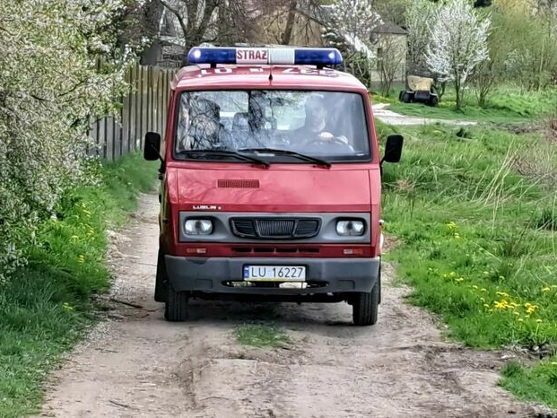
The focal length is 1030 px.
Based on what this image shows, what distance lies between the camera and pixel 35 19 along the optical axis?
7.88 metres

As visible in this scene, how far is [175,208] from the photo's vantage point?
342 inches

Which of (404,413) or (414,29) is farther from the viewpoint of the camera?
(414,29)

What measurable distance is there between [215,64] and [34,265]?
2715 millimetres

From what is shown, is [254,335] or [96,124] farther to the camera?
[96,124]

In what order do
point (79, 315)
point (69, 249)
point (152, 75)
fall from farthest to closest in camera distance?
point (152, 75)
point (69, 249)
point (79, 315)

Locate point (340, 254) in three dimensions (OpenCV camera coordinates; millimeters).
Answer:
(525, 385, 8755)

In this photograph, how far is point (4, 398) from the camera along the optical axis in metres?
6.17

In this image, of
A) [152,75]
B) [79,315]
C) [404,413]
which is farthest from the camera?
[152,75]

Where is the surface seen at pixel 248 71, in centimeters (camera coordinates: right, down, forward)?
(-29, -133, 993)

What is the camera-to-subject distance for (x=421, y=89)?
5451 centimetres

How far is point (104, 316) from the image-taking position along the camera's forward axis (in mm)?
9486

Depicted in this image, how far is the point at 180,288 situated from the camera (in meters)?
8.73

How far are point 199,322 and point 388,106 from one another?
41.0 meters

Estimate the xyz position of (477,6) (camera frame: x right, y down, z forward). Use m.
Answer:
(14.04, -14.27, 73.03)

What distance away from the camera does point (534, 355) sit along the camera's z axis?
8.27 metres

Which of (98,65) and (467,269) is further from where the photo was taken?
(98,65)

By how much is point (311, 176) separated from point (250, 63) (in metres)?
1.95

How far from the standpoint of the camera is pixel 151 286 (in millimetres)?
11158

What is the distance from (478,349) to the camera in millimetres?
8571

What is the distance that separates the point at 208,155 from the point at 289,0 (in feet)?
87.0

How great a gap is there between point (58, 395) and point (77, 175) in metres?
2.62

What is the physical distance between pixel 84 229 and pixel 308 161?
4.68 metres
